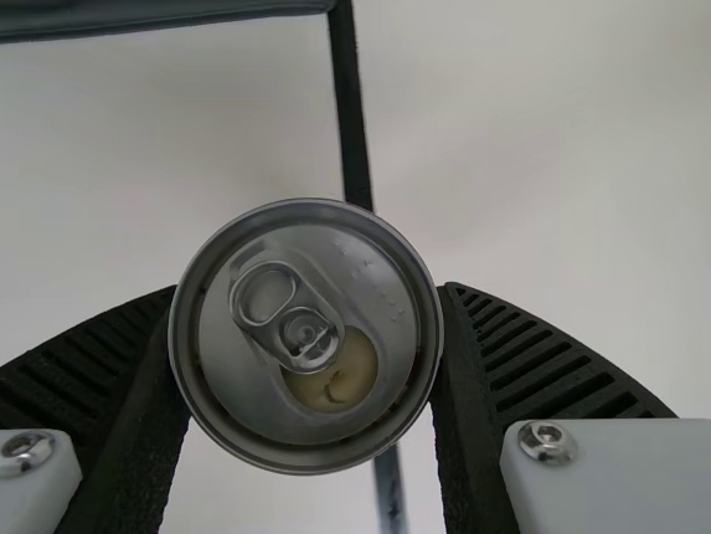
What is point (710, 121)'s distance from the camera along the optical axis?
1.099 ft

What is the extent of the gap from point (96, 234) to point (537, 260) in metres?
0.297

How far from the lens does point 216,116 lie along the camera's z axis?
0.331 metres

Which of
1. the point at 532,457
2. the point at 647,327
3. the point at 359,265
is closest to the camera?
the point at 532,457

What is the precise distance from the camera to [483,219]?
1.078 feet

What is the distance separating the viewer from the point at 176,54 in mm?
333

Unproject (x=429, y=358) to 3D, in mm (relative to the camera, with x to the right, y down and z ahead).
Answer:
(15, 18, 98)

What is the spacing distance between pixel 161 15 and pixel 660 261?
37.4 centimetres

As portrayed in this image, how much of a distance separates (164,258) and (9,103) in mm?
154

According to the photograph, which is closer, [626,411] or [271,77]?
[626,411]

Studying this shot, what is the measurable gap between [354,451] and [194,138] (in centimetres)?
28.8

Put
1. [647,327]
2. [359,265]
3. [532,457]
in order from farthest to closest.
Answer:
[647,327] → [359,265] → [532,457]

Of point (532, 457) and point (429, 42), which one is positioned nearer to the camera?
point (532, 457)

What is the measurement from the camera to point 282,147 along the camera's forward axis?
0.330m

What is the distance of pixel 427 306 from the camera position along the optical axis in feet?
0.330

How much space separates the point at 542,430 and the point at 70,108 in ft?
1.209

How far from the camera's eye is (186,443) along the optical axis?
0.315m

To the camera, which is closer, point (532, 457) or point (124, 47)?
point (532, 457)

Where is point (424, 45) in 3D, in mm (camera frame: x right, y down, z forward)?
(48, -153, 336)

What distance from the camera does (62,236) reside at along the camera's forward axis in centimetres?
32.4

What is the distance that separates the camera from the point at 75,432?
0.237ft

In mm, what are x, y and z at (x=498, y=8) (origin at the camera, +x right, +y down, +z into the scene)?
(100, -181, 338)

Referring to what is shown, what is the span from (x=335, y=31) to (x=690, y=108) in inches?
9.88
